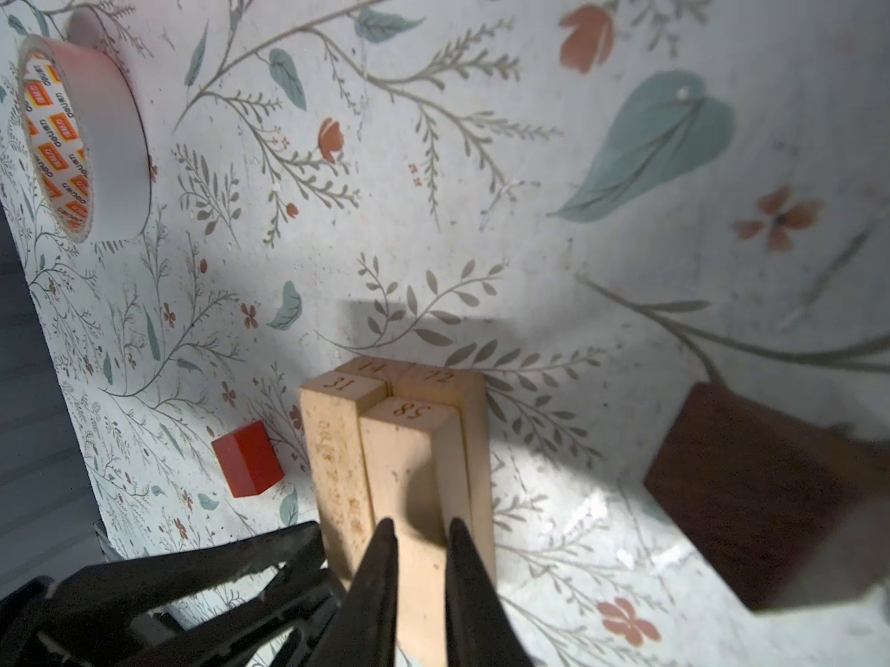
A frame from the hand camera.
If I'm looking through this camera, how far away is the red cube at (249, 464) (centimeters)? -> 17.9 centimeters.
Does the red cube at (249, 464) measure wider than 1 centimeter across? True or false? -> True
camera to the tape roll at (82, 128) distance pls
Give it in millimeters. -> Roughly 167 millimeters from the viewpoint.
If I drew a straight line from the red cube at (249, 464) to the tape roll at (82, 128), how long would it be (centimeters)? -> I get 16.1 centimeters.
